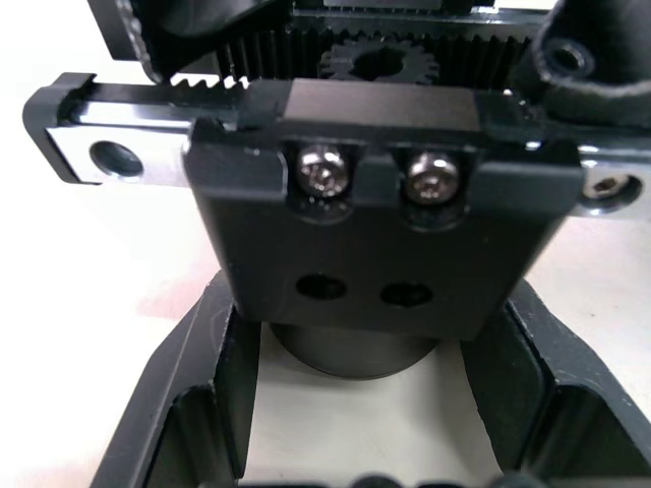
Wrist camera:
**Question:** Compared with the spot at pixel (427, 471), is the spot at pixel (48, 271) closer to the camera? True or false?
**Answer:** false

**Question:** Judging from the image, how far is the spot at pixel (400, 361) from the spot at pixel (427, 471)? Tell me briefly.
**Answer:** It's about 21 millimetres.

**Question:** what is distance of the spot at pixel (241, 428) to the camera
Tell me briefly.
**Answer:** 69 millimetres, roughly.

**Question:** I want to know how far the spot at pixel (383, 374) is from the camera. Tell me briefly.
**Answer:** It's roughly 87 millimetres from the lens.

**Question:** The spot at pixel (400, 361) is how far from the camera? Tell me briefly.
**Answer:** Close to 84 millimetres.

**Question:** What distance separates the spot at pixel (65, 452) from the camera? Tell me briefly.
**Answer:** Looks like 80 millimetres.

